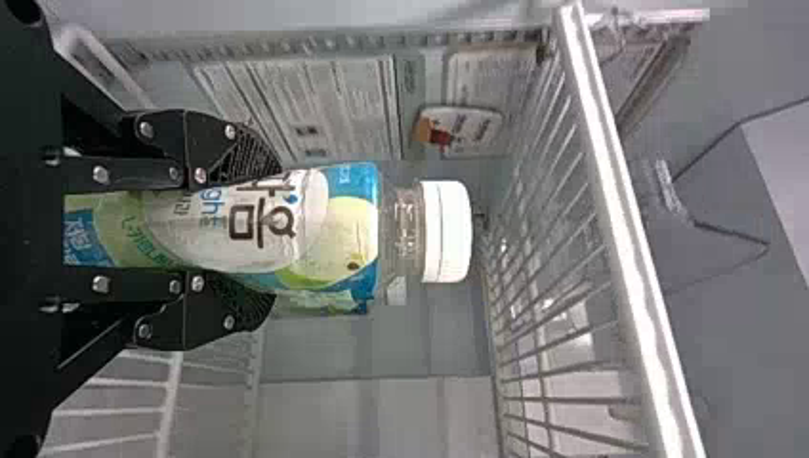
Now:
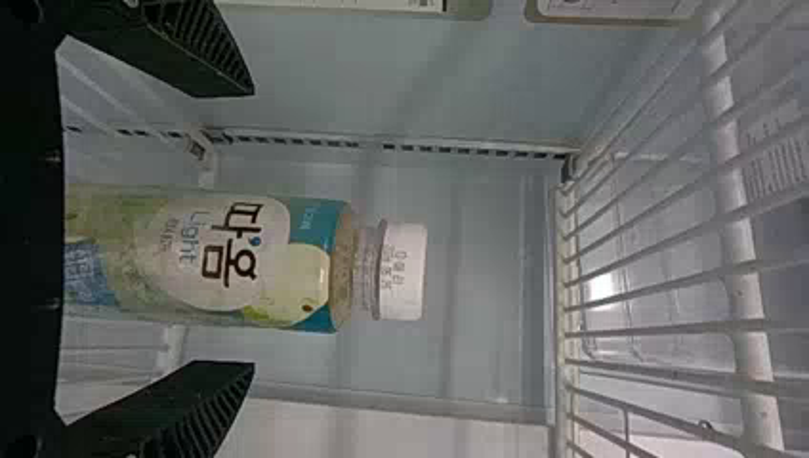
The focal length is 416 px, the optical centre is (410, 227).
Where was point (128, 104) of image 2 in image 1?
hidden
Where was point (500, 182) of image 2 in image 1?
hidden
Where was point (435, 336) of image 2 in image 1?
[419, 333]
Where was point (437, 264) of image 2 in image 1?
[416, 288]
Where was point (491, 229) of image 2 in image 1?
hidden
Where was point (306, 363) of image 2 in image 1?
[340, 359]
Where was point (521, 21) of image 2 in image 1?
[438, 160]
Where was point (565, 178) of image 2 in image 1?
[485, 227]
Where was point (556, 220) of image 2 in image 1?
[483, 253]
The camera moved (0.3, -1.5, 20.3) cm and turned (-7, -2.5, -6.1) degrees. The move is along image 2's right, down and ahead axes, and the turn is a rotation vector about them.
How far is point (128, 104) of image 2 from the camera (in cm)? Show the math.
Same point in image 1: hidden, so can't triangulate
Estimated depth ≈ 24.5 cm
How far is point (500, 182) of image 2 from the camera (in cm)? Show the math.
Same point in image 1: hidden, so can't triangulate
Estimated depth ≈ 34.2 cm
